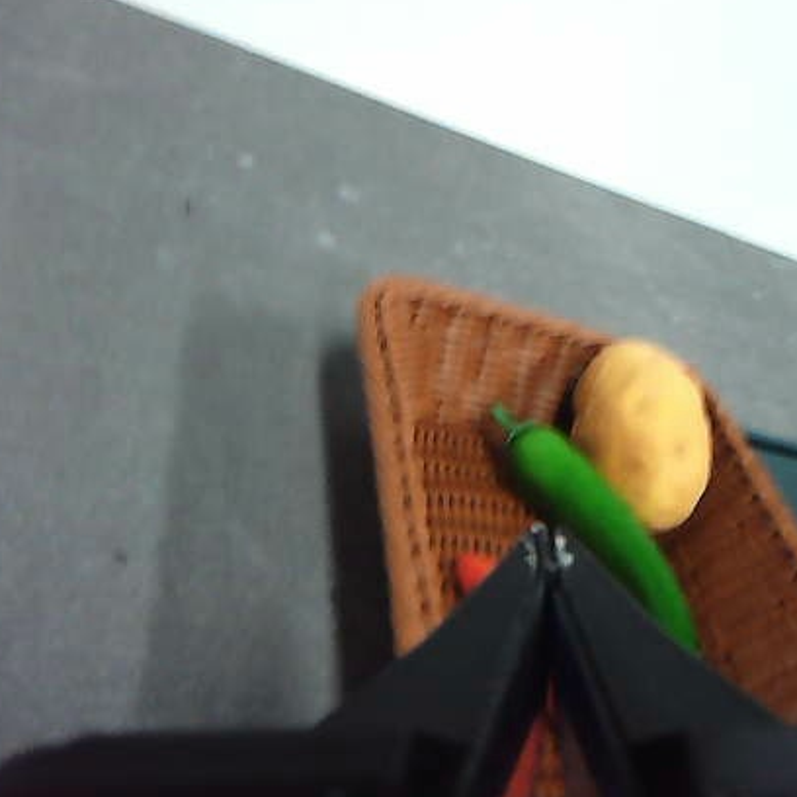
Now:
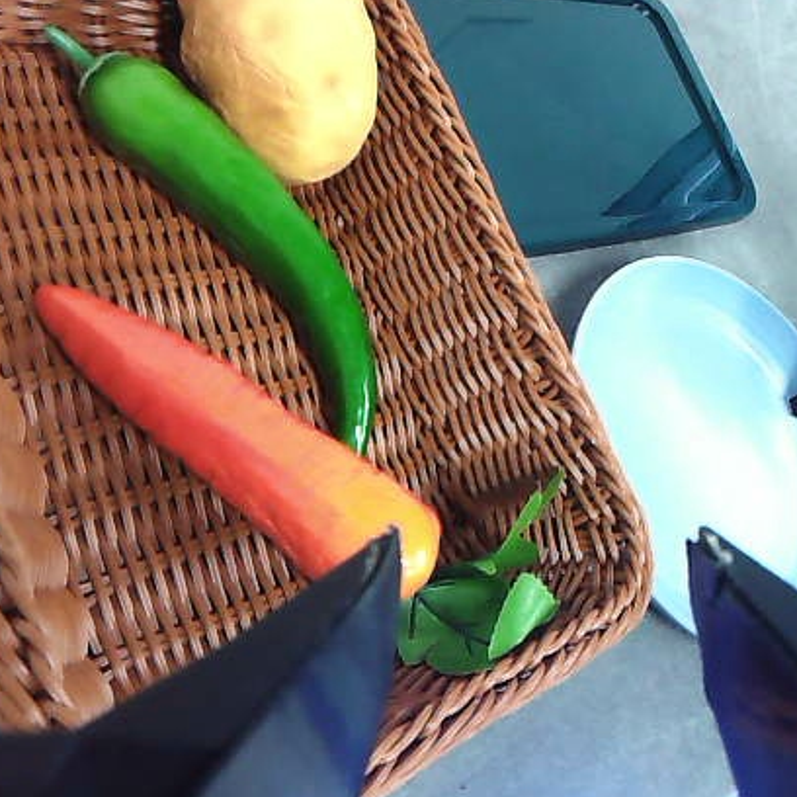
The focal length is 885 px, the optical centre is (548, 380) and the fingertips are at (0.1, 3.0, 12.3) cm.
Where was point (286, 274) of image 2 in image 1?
[633, 578]
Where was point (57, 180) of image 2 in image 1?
[476, 505]
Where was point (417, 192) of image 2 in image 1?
[741, 545]
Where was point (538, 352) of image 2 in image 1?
out of view
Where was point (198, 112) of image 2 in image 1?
[582, 461]
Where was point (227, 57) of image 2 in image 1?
[607, 427]
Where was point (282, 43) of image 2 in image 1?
[646, 416]
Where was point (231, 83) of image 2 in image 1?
[607, 446]
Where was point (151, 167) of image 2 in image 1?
[542, 496]
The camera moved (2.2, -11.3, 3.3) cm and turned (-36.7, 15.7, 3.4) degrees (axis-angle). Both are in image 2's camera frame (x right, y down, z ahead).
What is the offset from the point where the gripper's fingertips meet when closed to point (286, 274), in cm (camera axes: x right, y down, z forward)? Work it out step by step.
In image 1: (633, 578)
Lens distortion: small
With the camera's turn undone = (633, 578) rotated by (36.7, -15.7, -3.4) degrees = (371, -19)
Parallax in y = -19 - 274 = -293 px
Pixels from centre = -19 - 380 = -399 px
Depth = (focal length × move down - pixels from centre × move ahead) / parallax = (885 × (-11.3) - (-399) × 3.3) / (-293) = (-10000.5 - (-1316.7)) / (-293) = -8683.8 / (-293) = 29.6 cm
Right of the camera = (x - centre x) × depth / focal length = (286 - 548) × 29.6 / 885 = -8.8 cm
Down from the camera = (y - centre y) × depth / focal length = (274 - 380) × 29.6 / 885 = -3.5 cm
Offset = (right, down, depth) - fingertips = (-8.8, -3.5, 29.6) - (0.1, 3.0, 12.3) = (-8.9, -6.5, 17.3) cm
Is that point where the fingertips would close? no
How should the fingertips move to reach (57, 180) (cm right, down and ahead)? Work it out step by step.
In image 1: (476, 505)
Lens distortion: small
With the camera's turn undone = (476, 505) rotated by (36.7, -15.7, -3.4) degrees = (173, -106)
Parallax in y = -106 - 180 = -286 px
Pixels from centre = -106 - 380 = -486 px
Depth = (focal length × move down - pixels from centre × move ahead) / parallax = (885 × (-11.3) - (-486) × 3.3) / (-286) = (-10000.5 - (-1603.8)) / (-286) = -8396.7 / (-286) = 29.4 cm
Right of the camera = (x - centre x) × depth / focal length = (57 - 548) × 29.4 / 885 = -16.3 cm
Down from the camera = (y - centre y) × depth / focal length = (180 - 380) × 29.4 / 885 = -6.6 cm
Offset = (right, down, depth) - fingertips = (-16.3, -6.6, 29.4) - (0.1, 3.0, 12.3) = (-16.4, -9.6, 17.1) cm
Is that point where the fingertips would close? no
